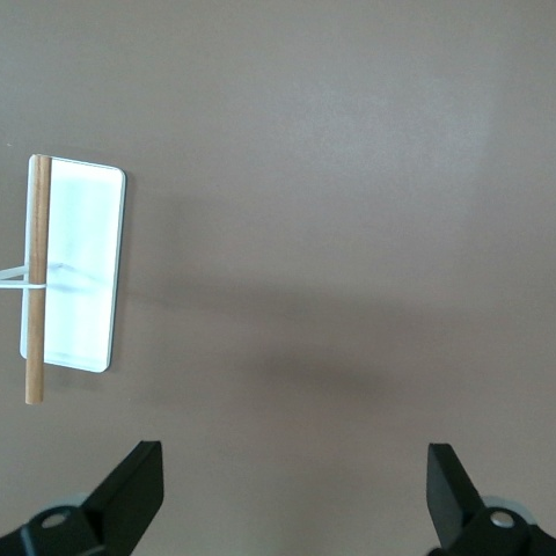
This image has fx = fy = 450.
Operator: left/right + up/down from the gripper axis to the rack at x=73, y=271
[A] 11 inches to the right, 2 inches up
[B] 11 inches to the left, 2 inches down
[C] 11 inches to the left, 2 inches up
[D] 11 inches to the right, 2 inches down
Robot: [C] 11 inches to the left, 2 inches up
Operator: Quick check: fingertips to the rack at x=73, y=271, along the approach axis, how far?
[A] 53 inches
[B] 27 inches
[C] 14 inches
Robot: [C] 14 inches
